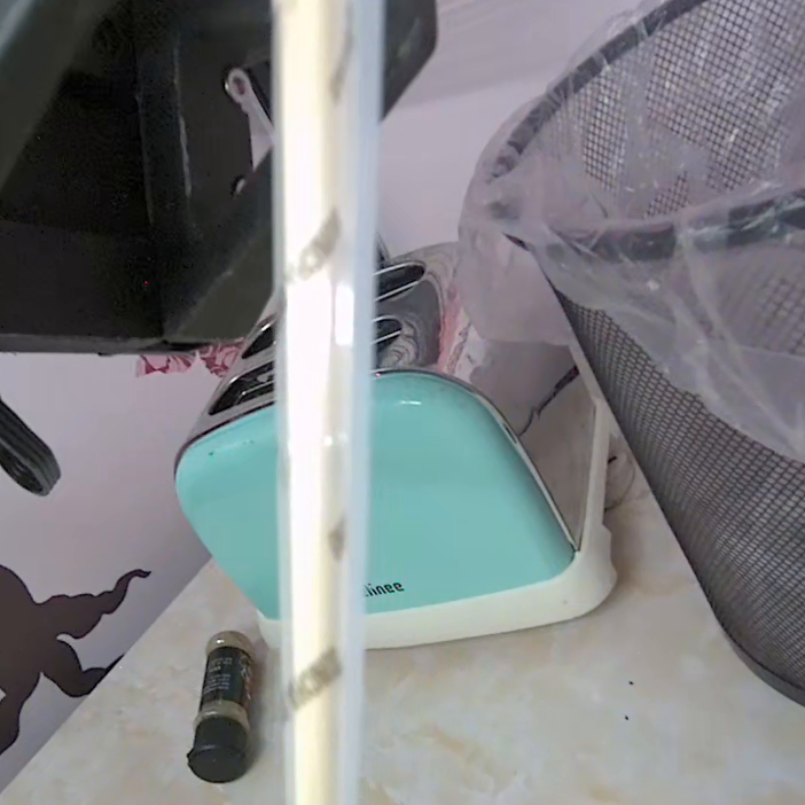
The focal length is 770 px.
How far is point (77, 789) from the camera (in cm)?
64.4
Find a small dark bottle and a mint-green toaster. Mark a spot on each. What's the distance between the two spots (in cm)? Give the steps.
Small dark bottle: pixel (225, 703), depth: about 56.7 cm
Mint-green toaster: pixel (466, 525), depth: about 45.8 cm
Offset across the image: about 20.2 cm
Depth offset = 56.7 - 45.8 = 10.9 cm
Distance = sqrt(offset across the image^2 + depth offset^2) = sqrt(20.2^2 + 10.9^2) = 23.0 cm
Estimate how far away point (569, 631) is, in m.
0.490
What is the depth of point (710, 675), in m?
0.422
